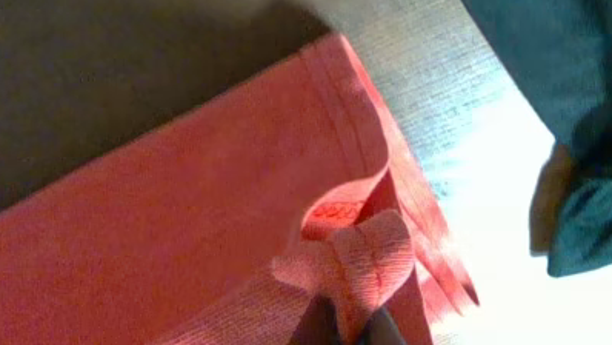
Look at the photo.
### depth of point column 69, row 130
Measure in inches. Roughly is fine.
8 in

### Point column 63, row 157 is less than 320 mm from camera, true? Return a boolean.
true

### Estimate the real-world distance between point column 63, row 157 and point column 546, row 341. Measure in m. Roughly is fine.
0.26 m

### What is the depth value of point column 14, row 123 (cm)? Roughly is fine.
20 cm

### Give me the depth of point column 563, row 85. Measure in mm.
202 mm

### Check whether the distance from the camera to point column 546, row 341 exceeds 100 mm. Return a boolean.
true

